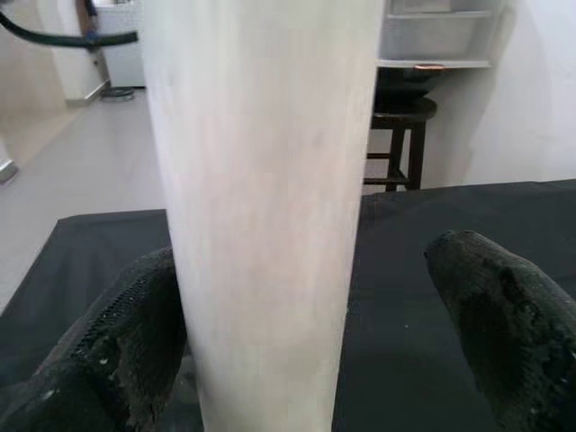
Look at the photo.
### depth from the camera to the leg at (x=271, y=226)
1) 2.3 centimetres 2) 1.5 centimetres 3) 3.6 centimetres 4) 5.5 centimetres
4)

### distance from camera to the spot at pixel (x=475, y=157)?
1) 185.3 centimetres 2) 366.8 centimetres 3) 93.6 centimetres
3)

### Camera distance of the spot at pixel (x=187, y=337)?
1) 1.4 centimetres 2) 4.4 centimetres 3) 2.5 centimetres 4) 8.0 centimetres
4)

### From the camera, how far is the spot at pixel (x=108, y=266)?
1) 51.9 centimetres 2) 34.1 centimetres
2)

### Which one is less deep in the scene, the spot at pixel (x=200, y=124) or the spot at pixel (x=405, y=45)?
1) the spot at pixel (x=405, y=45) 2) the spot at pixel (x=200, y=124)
2)

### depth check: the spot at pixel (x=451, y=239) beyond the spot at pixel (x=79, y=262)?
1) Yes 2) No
2)

